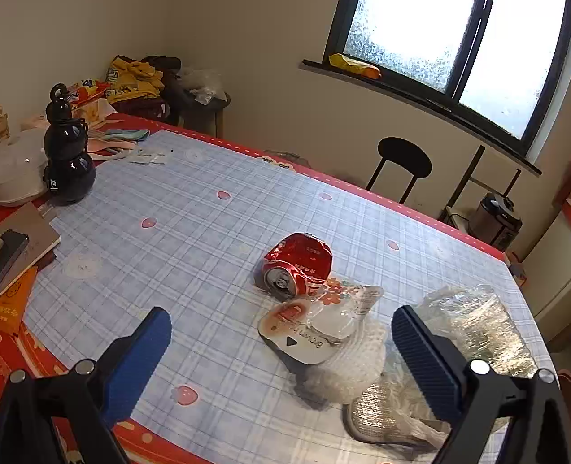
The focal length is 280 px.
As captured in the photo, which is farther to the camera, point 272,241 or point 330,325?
point 272,241

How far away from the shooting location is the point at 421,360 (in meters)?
0.082

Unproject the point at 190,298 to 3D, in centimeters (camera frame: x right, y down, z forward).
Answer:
(-12.8, 9.0, 35.1)

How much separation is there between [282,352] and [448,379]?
285 mm

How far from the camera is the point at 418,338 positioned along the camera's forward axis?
87 millimetres

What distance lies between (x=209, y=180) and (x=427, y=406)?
21.65 inches

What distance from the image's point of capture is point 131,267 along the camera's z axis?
36.0cm

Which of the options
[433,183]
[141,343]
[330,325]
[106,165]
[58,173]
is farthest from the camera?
[433,183]

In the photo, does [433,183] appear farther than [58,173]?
Yes

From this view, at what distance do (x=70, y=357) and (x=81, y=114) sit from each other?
0.686m

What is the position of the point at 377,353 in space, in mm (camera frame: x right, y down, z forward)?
(107, 141, 289)

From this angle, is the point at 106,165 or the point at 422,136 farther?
the point at 422,136

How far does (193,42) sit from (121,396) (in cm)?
152.6

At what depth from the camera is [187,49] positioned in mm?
1141

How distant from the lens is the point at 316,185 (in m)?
0.641

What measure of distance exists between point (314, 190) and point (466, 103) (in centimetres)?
129.1

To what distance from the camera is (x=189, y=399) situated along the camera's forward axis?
0.251m

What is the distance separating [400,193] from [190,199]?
4.360ft

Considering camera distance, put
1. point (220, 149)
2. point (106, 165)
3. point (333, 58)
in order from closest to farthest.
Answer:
point (106, 165) → point (220, 149) → point (333, 58)

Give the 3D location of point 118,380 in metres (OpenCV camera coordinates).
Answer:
(-0.050, 0.045, 0.063)

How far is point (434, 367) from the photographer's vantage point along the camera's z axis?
0.074 meters

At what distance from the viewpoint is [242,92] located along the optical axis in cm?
126.4

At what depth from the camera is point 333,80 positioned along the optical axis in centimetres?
116.7
